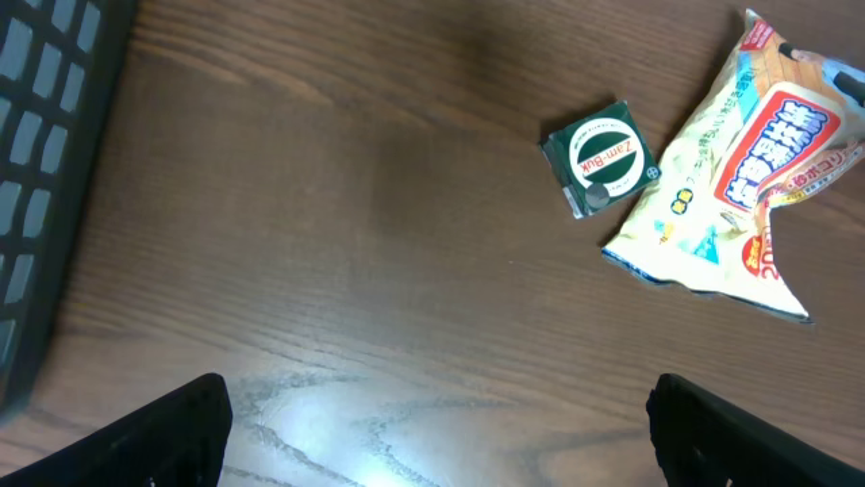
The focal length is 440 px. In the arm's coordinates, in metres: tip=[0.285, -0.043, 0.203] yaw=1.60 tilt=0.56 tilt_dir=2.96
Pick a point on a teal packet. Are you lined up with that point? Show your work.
Teal packet: pixel (596, 150)
Spot straight below the gripper: (393, 320)
Error right in the picture: about 0.137 m
Error up in the picture: about 0.119 m
Picture right, in the arm's axes = (cos(yaw), sin(yaw)) = (cos(1.60), sin(1.60)) = (-0.029, 1.000)
Picture up, in the arm's axes = (-sin(yaw), cos(yaw)) = (-1.000, -0.029)
Move = error right * picture right + error up * picture up = 0.137 * (-0.029, 1.000) + 0.119 * (-1.000, -0.029) = (-0.123, 0.134) m
Goal = tip + move = (0.285, -0.043) + (-0.123, 0.134) = (0.162, 0.091) m
Length of the move = sqrt((-0.123)^2 + 0.134^2) = 0.182 m
Lined up (within 0.02 m)? 0.182 >= 0.02, so no
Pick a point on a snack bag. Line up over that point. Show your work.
Snack bag: pixel (771, 140)
Spot straight below the gripper: (393, 320)
Error right in the picture: about 0.245 m
Error up in the picture: about 0.124 m
Picture right, in the arm's axes = (cos(yaw), sin(yaw)) = (cos(1.60), sin(1.60)) = (-0.029, 1.000)
Picture up, in the arm's axes = (-sin(yaw), cos(yaw)) = (-1.000, -0.029)
Move = error right * picture right + error up * picture up = 0.245 * (-0.029, 1.000) + 0.124 * (-1.000, -0.029) = (-0.131, 0.241) m
Goal = tip + move = (0.285, -0.043) + (-0.131, 0.241) = (0.154, 0.198) m
Length of the move = sqrt((-0.131)^2 + 0.241^2) = 0.274 m
Lined up before the move (within 0.02 m)? 0.274 >= 0.02, so no
